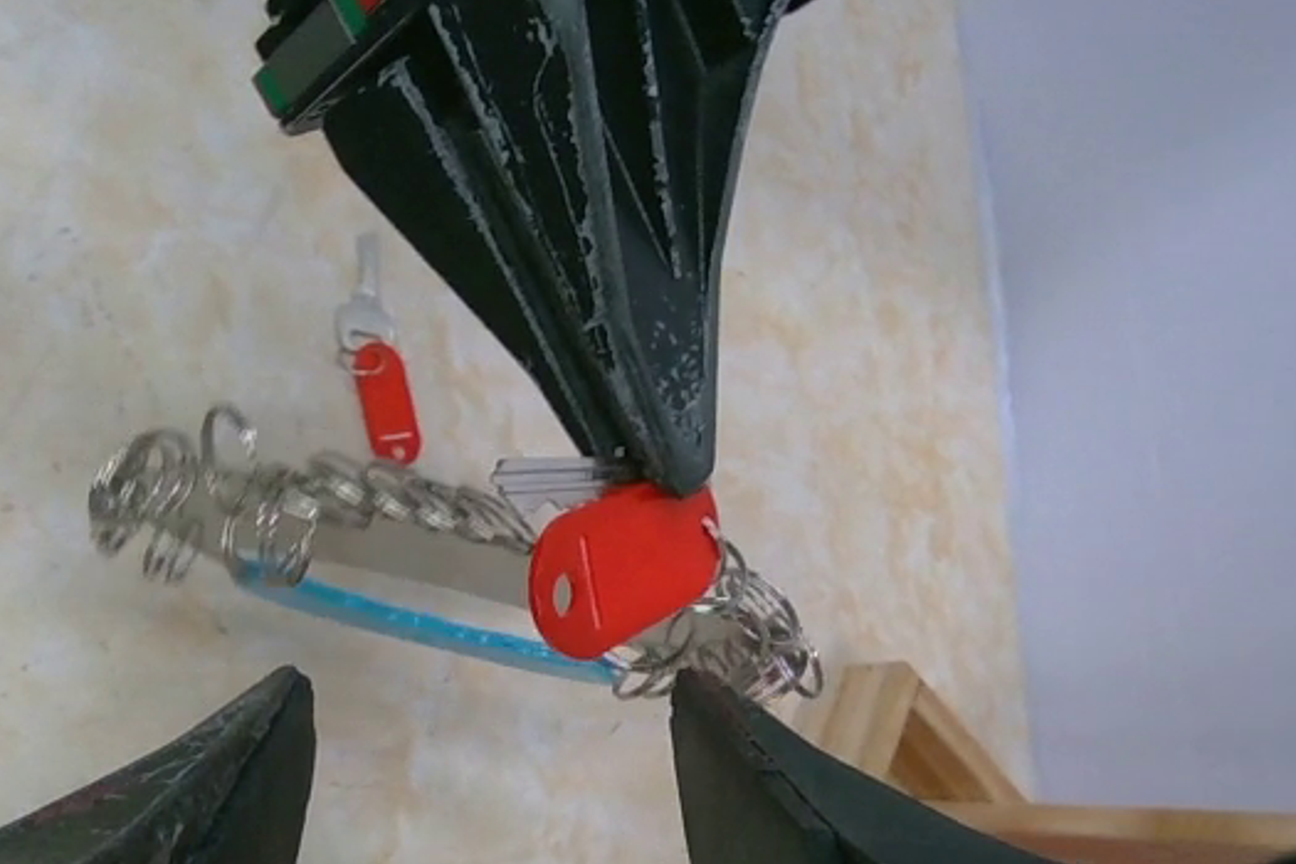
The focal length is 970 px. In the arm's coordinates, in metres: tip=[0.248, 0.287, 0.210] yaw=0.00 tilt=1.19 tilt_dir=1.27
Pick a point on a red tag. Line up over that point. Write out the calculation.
Red tag: pixel (630, 559)
Going straight down, the gripper lands at: (498, 687)
Offset right in the picture ≈ 0.012 m
Offset up in the picture ≈ 0.019 m
Picture right, in the arm's axes = (cos(yaw), sin(yaw)) = (cos(0.00), sin(0.00)) = (1.000, 0.000)
Picture up, in the arm's axes = (-sin(yaw), cos(yaw)) = (0.000, 1.000)
Move = offset right * picture right + offset up * picture up = 0.012 * (1.000, 0.000) + 0.019 * (0.000, 1.000) = (0.012, 0.019) m
Goal = tip + move = (0.248, 0.287) + (0.012, 0.019) = (0.260, 0.306) m
Length of the move = sqrt(0.012^2 + 0.019^2) = 0.022 m
Lined up before the move (within 0.02 m)? 0.022 >= 0.02, so no
